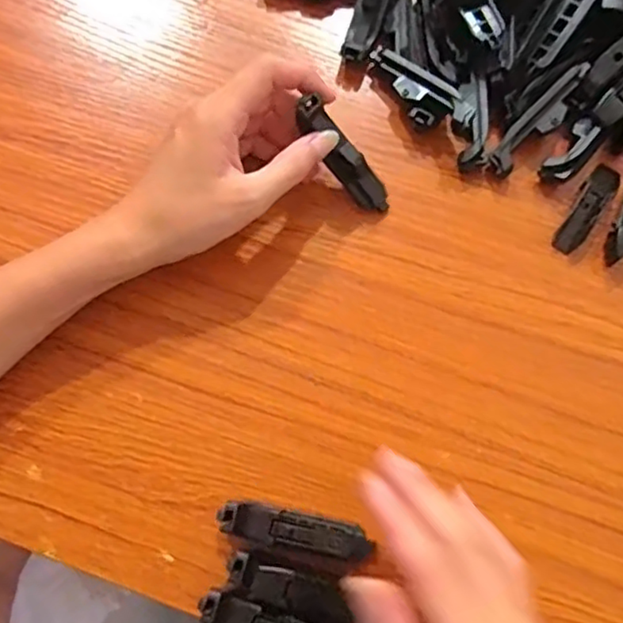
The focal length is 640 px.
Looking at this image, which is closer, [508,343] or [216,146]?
[216,146]

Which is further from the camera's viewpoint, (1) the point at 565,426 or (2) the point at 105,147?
(2) the point at 105,147

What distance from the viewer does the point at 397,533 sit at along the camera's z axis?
244mm

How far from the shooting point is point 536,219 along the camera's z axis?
1.179 feet

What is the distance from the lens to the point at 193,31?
1.266ft

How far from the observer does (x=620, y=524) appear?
322 millimetres

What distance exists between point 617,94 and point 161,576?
1.146 feet

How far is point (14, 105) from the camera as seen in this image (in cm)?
37.2

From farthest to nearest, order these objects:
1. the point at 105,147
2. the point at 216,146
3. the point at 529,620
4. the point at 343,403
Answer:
the point at 105,147, the point at 343,403, the point at 216,146, the point at 529,620

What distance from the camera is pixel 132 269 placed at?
31.1cm

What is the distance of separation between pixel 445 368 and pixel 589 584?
12.6cm

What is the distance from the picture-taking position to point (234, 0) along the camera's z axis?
0.391 m

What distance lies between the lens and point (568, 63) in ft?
1.163

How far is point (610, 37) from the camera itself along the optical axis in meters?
0.351

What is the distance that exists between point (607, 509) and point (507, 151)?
7.68 inches

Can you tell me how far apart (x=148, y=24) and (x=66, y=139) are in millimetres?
87

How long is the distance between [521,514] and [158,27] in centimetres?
34.3

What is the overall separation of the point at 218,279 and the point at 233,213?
0.168ft

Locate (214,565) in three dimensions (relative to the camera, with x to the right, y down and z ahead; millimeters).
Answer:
(-48, 125, 313)

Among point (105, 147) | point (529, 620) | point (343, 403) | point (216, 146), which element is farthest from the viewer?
point (105, 147)

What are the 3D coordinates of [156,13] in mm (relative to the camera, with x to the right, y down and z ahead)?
(-93, -180, 384)

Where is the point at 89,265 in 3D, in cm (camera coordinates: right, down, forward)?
(-10.5, -2.2, 30.2)

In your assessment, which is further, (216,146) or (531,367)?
(531,367)
